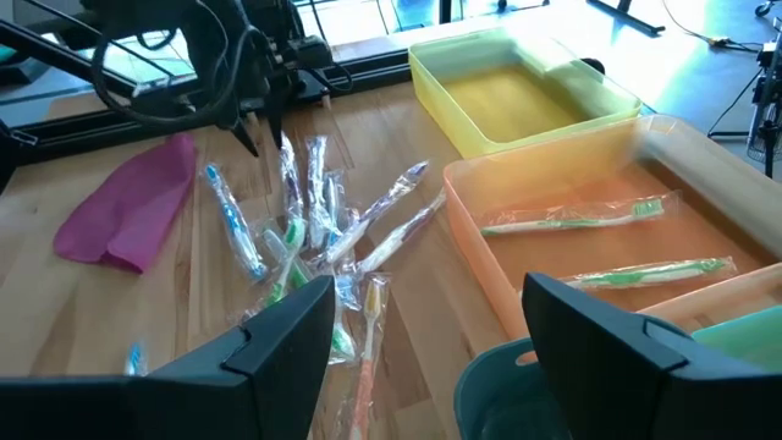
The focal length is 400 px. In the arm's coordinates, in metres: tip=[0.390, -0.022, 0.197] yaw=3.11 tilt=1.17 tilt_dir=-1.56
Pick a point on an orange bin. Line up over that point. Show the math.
Orange bin: at (642, 158)
Spot straight below the gripper: below the image
Gap right in the image ≈ 0.237 m
Gap up in the image ≈ 0.294 m
Image right, in the arm's axes = (cos(yaw), sin(yaw)) = (cos(3.11), sin(3.11)) = (-1.000, 0.032)
Image up, in the arm's axes = (-sin(yaw), cos(yaw)) = (-0.032, -1.000)
Move = gap right × image right + gap up × image up = 0.237 × (-1.000, 0.032) + 0.294 × (-0.032, -1.000) = (-0.246, -0.286) m
Target = tip + move = (0.390, -0.022) + (-0.246, -0.286) = (0.144, -0.308) m
Length of the move = √((-0.246)² + (-0.286)²) = 0.377 m
Lined up before the move (within 0.02 m)? 0.377 ≥ 0.02, so no
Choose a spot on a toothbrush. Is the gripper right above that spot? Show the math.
Toothbrush: at (240, 238)
Spot straight below the gripper: below the image
Gap right in the image ≈ -0.186 m
Gap up in the image ≈ 0.199 m
Image right, in the arm's axes = (cos(yaw), sin(yaw)) = (cos(3.11), sin(3.11)) = (-1.000, 0.032)
Image up, in the arm's axes = (-sin(yaw), cos(yaw)) = (-0.032, -1.000)
Move = gap right × image right + gap up × image up = -0.186 × (-1.000, 0.032) + 0.199 × (-0.032, -1.000) = (0.180, -0.205) m
Target = tip + move = (0.390, -0.022) + (0.180, -0.205) = (0.570, -0.227) m
Length of the move = √(0.180² + (-0.205)²) = 0.273 m
Lined up (within 0.02 m)? 0.273 ≥ 0.02, so no
